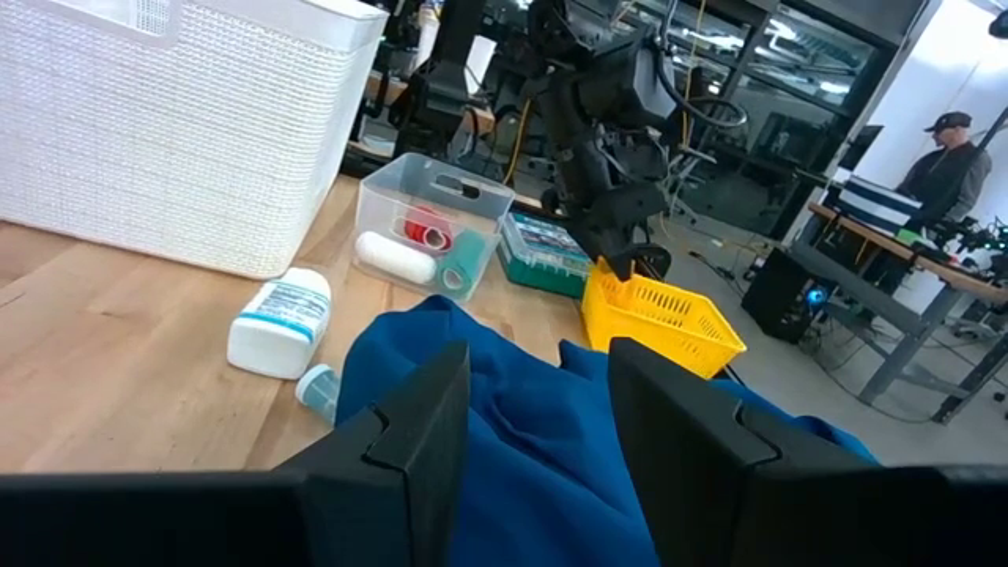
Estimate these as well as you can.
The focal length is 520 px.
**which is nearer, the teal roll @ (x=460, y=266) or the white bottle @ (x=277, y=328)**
the white bottle

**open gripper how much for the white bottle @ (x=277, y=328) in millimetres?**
48 mm

